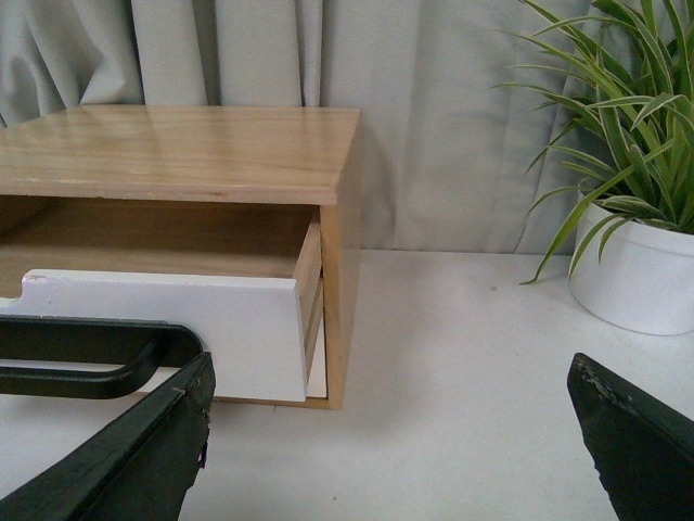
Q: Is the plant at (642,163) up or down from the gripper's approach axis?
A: Move down.
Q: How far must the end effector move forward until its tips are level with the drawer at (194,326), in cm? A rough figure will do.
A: Roughly 10 cm ahead of the tips.
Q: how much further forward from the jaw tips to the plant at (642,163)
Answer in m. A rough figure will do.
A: Still 0.33 m.
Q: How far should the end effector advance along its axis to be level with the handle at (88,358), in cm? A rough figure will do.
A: 10 cm more.
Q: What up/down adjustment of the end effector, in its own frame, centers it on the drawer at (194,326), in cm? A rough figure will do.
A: Shift 7 cm down.
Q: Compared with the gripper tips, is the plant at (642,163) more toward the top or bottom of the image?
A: The plant at (642,163) is closer to the top edge than the gripper tips.
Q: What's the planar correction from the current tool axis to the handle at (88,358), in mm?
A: Move 147 mm left and 88 mm down.
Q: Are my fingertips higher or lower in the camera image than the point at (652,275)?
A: In the camera image, the fingertips appear lower than the point at (652,275).
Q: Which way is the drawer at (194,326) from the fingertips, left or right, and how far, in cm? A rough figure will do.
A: 9 cm left or so.
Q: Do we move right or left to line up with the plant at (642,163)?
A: Looks like right.
